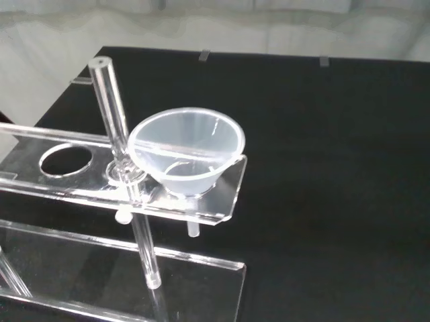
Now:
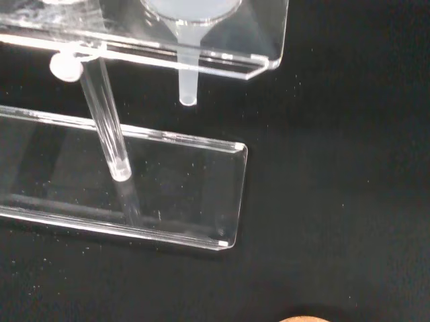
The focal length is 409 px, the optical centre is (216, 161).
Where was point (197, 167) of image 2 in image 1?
[209, 280]
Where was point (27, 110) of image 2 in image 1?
[95, 237]
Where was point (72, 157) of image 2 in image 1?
[122, 271]
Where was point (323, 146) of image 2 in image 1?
[305, 266]
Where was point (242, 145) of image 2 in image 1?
[242, 265]
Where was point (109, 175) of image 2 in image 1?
[145, 284]
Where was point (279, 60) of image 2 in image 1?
[229, 216]
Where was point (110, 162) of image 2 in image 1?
[146, 274]
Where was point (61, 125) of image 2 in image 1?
[116, 248]
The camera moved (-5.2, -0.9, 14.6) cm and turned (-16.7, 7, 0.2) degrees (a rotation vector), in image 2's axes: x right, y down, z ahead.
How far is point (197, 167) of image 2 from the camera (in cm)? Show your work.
Same point in image 1: (209, 280)
Lens distortion: small
Without the rotation = (209, 280) rotated by (16.7, -7, -0.2) degrees = (160, 158)
Parallax in x = 160 − 197 = -37 px
Pixels from centre = 160 − 216 = -56 px
Depth = (focal length × move right − pixels from centre × move ahead) ÷ parallax = (409 × (-5.2) − (-56) × 14.6) ÷ (-37) = (-2126.8 − (-817.6)) ÷ (-37) = -1309.2 ÷ (-37) = 35.4 cm
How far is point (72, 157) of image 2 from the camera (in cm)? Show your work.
Same point in image 1: (122, 271)
Lens distortion: small
Without the rotation = (122, 271) rotated by (16.7, -7, -0.2) degrees = (72, 151)
Parallax in y = 151 − 157 = -6 px, too small to triangulate
Depth ≈ 34.3 cm
